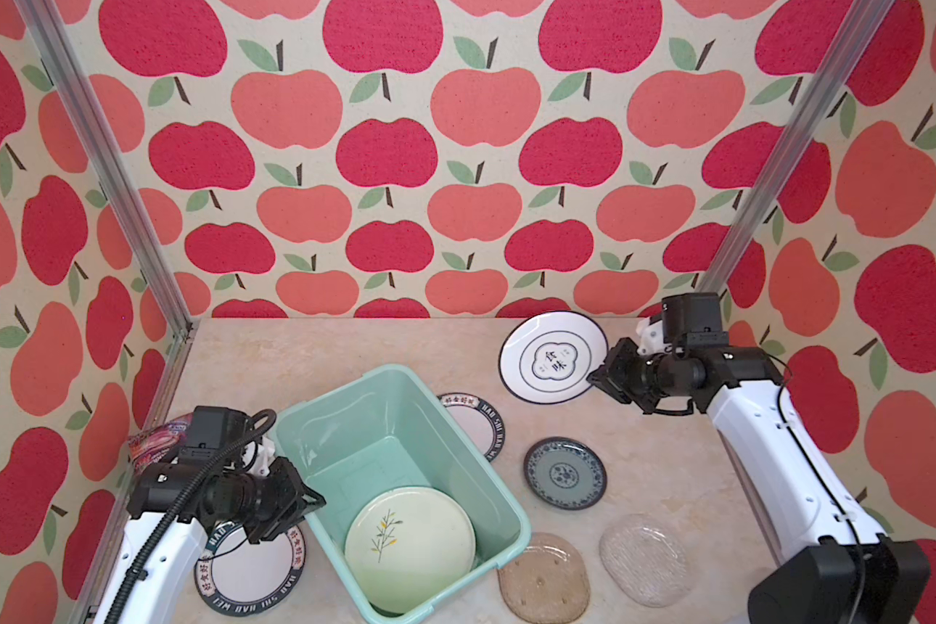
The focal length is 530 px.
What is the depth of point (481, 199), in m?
1.038
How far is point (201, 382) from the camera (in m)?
1.124
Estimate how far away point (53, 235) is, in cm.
81.1
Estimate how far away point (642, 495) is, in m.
0.966
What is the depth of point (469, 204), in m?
1.041
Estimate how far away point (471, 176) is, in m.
1.008
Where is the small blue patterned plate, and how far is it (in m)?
(568, 474), 0.984 m
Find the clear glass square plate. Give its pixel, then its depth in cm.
(647, 556), 88.9 cm
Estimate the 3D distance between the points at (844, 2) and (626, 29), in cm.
30.4
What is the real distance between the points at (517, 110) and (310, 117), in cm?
35.9
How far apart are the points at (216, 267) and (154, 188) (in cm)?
19.4
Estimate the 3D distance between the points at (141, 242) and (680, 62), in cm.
102.8
